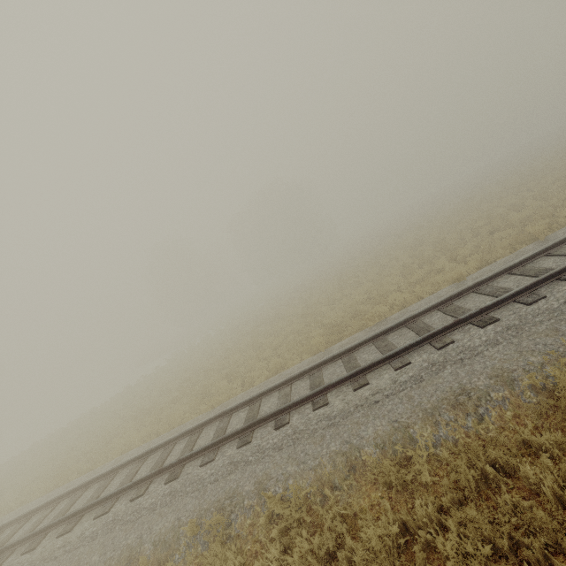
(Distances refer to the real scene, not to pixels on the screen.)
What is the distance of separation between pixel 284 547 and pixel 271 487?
0.98 m

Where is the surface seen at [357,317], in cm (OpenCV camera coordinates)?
(336, 157, 1274)

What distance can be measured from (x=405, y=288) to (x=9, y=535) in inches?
672

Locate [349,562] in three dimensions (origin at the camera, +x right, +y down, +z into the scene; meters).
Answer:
(0.95, 3.99, 4.04)

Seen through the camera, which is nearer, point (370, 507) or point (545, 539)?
point (545, 539)

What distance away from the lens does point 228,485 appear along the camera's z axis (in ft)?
20.2

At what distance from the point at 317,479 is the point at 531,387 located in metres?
4.04

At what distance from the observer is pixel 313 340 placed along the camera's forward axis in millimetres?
10680

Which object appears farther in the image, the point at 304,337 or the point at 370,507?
the point at 304,337

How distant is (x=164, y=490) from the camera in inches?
278

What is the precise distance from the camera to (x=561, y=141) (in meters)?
30.7

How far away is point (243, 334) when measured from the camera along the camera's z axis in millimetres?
22344

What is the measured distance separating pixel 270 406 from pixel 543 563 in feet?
20.1

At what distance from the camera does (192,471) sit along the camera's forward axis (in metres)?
7.16

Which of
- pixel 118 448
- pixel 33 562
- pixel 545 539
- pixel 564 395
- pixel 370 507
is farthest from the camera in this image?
pixel 118 448

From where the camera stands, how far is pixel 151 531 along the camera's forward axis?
6109 millimetres

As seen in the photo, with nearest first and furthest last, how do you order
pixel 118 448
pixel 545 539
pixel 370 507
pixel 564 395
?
pixel 545 539 → pixel 564 395 → pixel 370 507 → pixel 118 448

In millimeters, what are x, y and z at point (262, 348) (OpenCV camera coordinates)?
(-1247, 3901, 16984)

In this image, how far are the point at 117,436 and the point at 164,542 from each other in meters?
11.4

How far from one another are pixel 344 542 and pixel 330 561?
1.04 feet

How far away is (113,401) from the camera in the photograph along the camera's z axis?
24484 millimetres

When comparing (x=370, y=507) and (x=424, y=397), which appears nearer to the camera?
(x=370, y=507)
